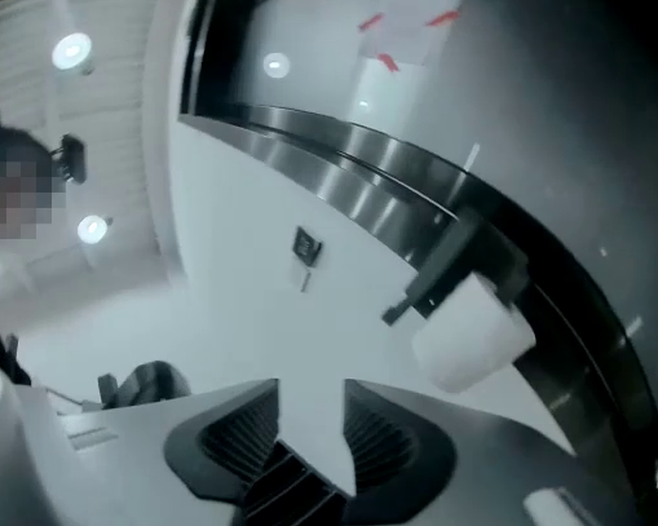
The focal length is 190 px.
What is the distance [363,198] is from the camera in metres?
0.340

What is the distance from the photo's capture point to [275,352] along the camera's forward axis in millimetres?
895

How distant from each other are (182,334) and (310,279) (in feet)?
11.531

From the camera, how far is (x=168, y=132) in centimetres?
225.9

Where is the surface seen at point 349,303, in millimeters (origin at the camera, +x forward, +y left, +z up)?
(475, -52, -99)

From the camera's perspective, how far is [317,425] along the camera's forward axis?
78.7 centimetres

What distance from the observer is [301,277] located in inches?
23.23

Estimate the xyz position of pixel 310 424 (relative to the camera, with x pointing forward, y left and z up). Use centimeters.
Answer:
(84.2, 8.7, -87.2)

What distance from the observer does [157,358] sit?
225.9 cm

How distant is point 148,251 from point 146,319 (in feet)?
6.430

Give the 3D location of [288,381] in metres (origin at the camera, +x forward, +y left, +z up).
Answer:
(0.881, 0.204, -0.614)

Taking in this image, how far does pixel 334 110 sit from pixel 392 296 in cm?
61.7

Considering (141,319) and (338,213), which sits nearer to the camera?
(338,213)

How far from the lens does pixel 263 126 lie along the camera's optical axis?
829mm

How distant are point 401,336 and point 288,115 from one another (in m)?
0.874

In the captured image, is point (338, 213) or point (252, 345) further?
point (252, 345)

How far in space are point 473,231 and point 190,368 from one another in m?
3.627

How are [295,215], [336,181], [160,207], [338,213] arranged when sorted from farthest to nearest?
[160,207] → [295,215] → [338,213] → [336,181]

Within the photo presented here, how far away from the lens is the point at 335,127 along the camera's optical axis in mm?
574

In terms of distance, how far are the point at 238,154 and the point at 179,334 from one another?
3.437 meters

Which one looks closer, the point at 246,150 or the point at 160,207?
the point at 246,150

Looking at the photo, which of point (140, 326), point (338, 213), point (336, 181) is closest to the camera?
point (336, 181)

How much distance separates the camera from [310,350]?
0.657m
